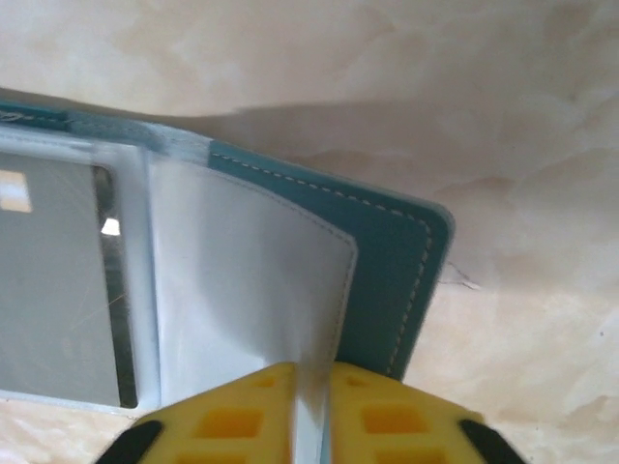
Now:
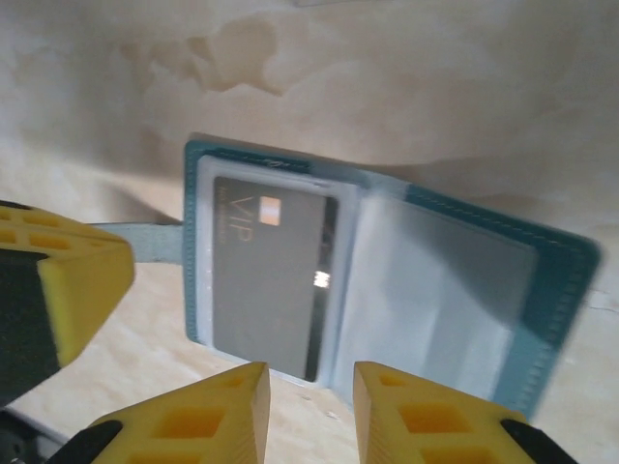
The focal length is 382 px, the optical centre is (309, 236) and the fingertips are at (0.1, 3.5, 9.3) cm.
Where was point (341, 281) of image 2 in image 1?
[145, 280]
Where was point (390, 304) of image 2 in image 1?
[215, 304]
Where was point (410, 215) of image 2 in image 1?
[217, 187]
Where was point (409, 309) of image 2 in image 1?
[240, 307]
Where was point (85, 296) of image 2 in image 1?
out of view
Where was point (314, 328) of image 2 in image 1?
[118, 344]
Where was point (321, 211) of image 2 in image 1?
[90, 187]
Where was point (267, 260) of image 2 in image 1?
[29, 262]
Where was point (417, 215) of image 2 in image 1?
[226, 186]
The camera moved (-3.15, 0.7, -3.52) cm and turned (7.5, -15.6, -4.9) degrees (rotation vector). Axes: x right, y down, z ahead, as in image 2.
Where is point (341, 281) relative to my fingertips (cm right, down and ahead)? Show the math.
Match in image 1: (145, 280)
Lens distortion: small
Corrected for the turn = (145, 280) rotated by (-7.5, 15.6, 4.9) degrees = (251, 317)
Parallax in x = 251 - 341 = -90 px
Pixels from centre = 251 - 309 = -58 px
Depth = (focal length · move right - pixels from centre · move ahead) / parallax = (382 · (-3.15) - (-58) · (-3.52)) / (-90) = (-1203.3 - 204.16) / (-90) = -1407.46 / (-90) = 15.6 cm
Right of the camera = (x - centre x) · depth / focal length = (341 - 309) · 15.6 / 382 = 1.3 cm
Down from the camera = (y - centre y) · depth / focal length = (281 - 236) · 15.6 / 382 = 1.8 cm
Offset = (right, down, depth) - fingertips = (1.3, 1.8, 15.6) - (0.1, 3.5, 9.3) = (1.2, -1.7, 6.3) cm
Would the fingertips close on that exact spot? no
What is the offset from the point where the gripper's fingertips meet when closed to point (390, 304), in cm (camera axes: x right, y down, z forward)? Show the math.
Match in image 1: (215, 304)
Lens distortion: small
Corrected for the turn = (215, 304) rotated by (-7.5, 15.6, 4.9) degrees = (312, 350)
Parallax in x = 312 - 390 = -78 px
Pixels from centre = 312 - 309 = 3 px
Depth = (focal length · move right - pixels from centre · move ahead) / parallax = (382 · (-3.15) - 3 · (-3.52)) / (-78) = (-1203.3 - (-10.56)) / (-78) = -1192.74 / (-78) = 15.3 cm
Right of the camera = (x - centre x) · depth / focal length = (390 - 309) · 15.3 / 382 = 3.2 cm
Down from the camera = (y - centre y) · depth / focal length = (304 - 236) · 15.3 / 382 = 2.7 cm
Offset = (right, down, depth) - fingertips = (3.2, 2.7, 15.3) - (0.1, 3.5, 9.3) = (3.1, -0.8, 6.0) cm
Would the fingertips close on that exact spot? no
